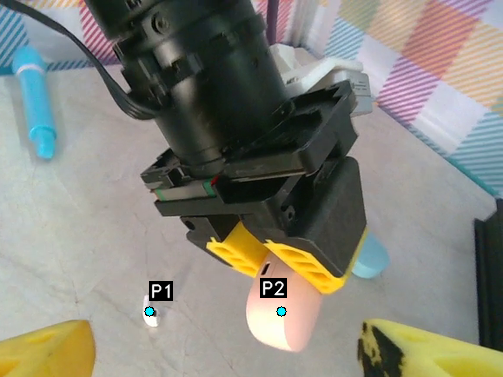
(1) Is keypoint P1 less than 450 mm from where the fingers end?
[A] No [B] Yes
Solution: B
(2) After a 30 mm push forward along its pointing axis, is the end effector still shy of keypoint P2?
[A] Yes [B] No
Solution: A
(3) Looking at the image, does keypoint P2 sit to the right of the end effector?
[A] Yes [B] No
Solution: A
